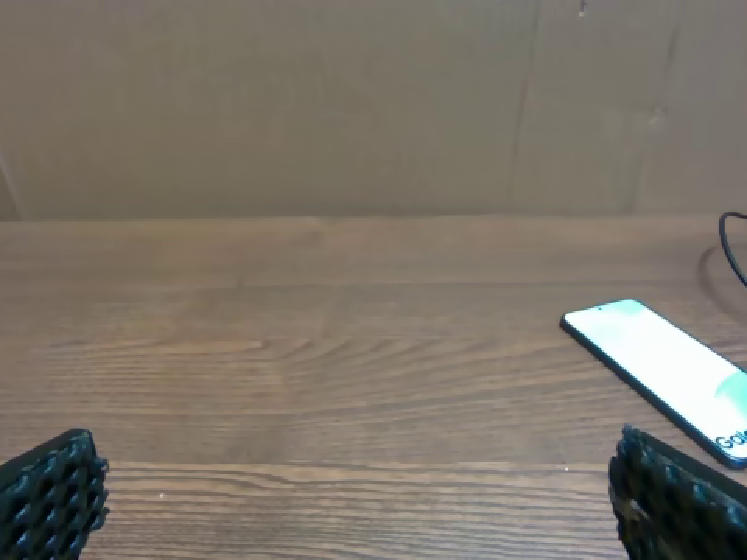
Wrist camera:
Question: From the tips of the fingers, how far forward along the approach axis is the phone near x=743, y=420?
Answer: 169 millimeters

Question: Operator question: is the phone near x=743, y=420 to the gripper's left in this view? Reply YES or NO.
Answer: NO

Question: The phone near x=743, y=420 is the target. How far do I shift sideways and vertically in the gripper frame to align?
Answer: right 246 millimeters and down 141 millimeters

